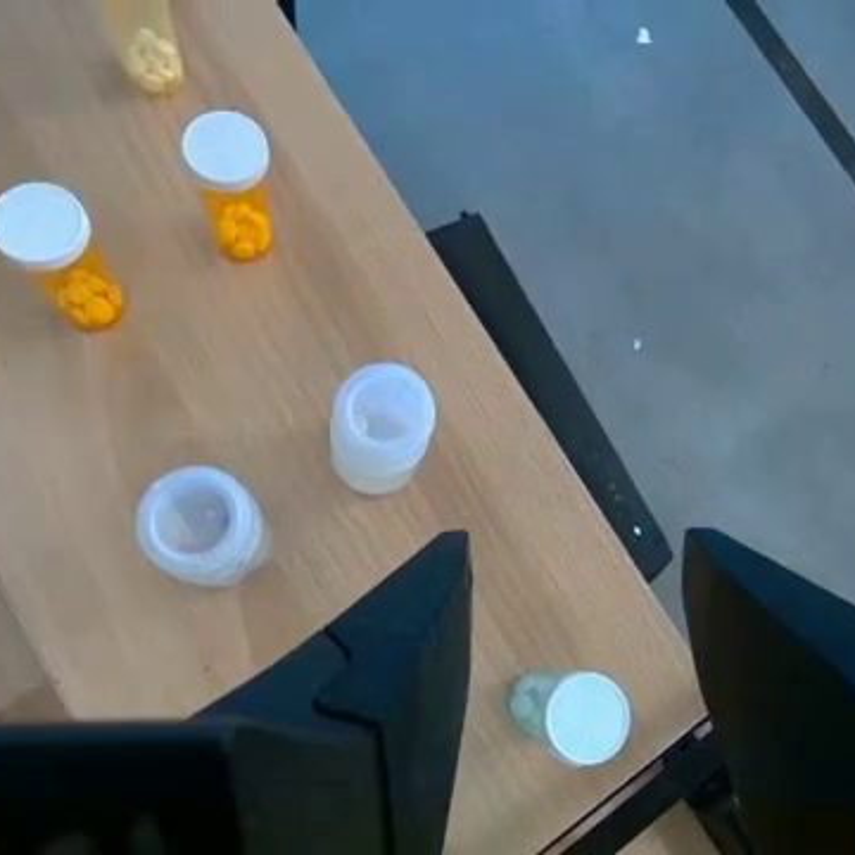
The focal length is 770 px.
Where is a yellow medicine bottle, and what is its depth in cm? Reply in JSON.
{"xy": [39, 222], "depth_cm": 22.7}
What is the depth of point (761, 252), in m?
1.603
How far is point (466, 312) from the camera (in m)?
0.320
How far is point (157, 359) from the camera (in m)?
0.286
